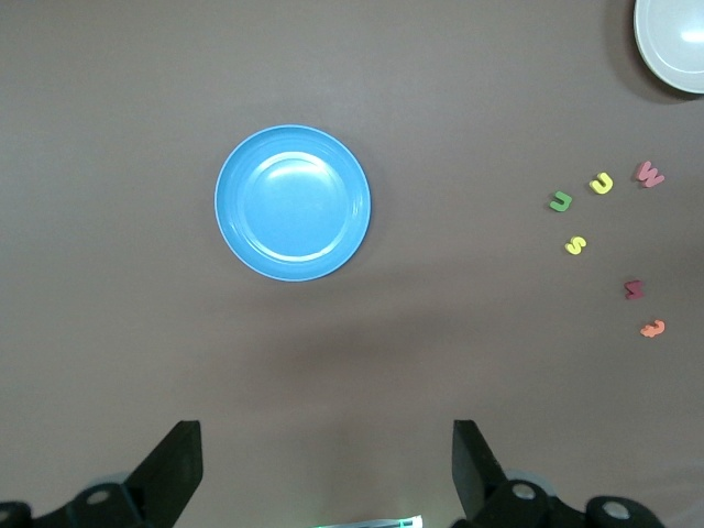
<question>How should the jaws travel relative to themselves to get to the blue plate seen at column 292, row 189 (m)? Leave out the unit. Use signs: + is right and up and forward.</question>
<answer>-0.073, 0.130, 0.405</answer>
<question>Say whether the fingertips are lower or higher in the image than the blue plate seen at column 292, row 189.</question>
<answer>lower</answer>
